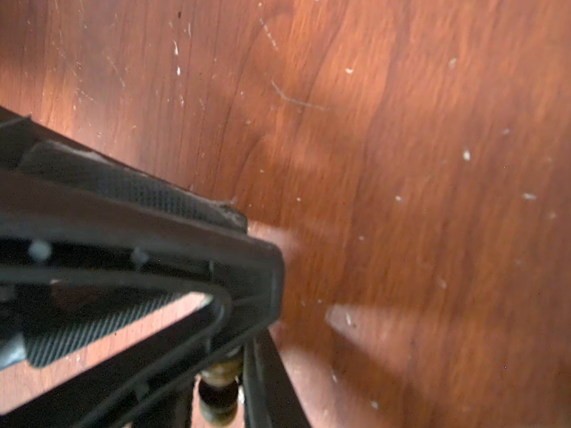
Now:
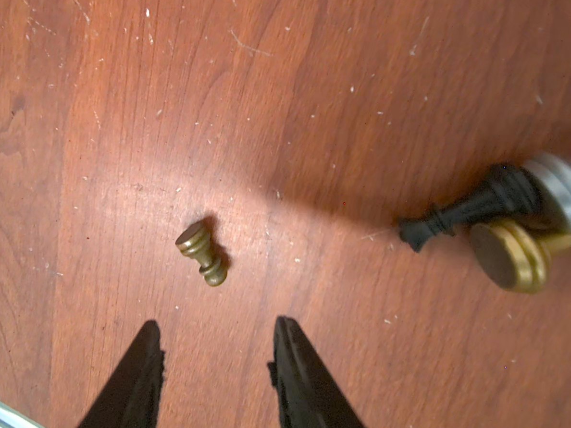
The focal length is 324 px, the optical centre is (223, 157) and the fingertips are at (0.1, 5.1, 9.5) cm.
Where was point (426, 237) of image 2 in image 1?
out of view
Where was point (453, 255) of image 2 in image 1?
out of view
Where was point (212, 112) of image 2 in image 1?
[250, 188]
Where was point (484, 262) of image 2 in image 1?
out of view
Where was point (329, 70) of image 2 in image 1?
[422, 126]
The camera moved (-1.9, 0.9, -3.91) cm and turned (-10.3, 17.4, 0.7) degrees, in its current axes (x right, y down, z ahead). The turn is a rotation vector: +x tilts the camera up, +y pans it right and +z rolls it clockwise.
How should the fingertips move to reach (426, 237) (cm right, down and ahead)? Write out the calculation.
Match in image 1: out of view, so can't triangulate
Estimated depth ≈ 12.1 cm
Right of the camera ≈ 7.6 cm
Down from the camera ≈ 2.8 cm
Offset = (right, down, depth) − fingertips = (7.6, 2.8, 12.1) − (0.1, 5.1, 9.5) = (7.5, -2.3, 2.6) cm
Is that point where the fingertips would close? no
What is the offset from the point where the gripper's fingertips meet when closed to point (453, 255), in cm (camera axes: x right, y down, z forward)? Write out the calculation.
Match in image 1: out of view, so can't triangulate
Estimated depth ≈ 12.9 cm
Right of the camera ≈ 9.2 cm
Down from the camera ≈ 3.7 cm
Offset = (right, down, depth) − fingertips = (9.2, 3.7, 12.9) − (0.1, 5.1, 9.5) = (9.1, -1.4, 3.4) cm
Is that point where the fingertips would close? no
